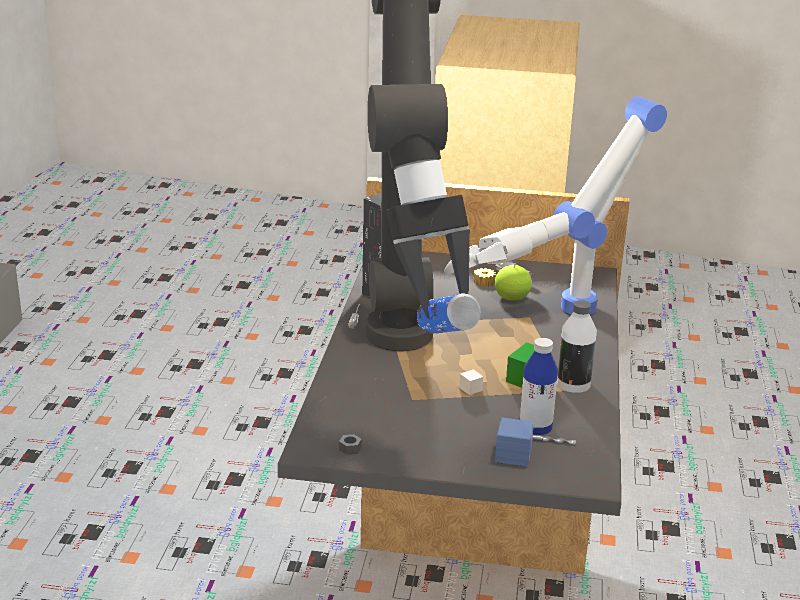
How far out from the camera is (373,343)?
2.291m

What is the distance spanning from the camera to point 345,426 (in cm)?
204.2

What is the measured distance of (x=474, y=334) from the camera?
234.6 cm

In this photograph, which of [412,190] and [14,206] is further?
[14,206]

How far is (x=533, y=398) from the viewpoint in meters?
2.005

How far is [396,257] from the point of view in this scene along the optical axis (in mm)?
2225

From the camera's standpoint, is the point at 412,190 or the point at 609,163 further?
the point at 609,163

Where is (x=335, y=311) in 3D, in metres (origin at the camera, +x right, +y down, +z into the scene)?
(-0.225, 0.040, 4.247)

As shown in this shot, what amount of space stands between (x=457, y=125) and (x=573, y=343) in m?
1.306

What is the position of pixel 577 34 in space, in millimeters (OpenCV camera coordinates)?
(520, -779, 3570)

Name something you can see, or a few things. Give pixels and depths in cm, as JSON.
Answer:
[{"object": "can", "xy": [450, 314], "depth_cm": 175.9}, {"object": "cube", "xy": [514, 442], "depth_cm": 193.4}]

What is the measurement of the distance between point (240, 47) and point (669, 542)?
110.84 inches

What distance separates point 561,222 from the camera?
2285mm

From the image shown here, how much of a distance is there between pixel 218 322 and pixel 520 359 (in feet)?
7.089

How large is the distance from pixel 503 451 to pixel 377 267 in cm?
47.0

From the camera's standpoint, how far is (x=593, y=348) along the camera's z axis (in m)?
2.136

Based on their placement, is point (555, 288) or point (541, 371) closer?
point (541, 371)

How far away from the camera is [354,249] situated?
4719 mm
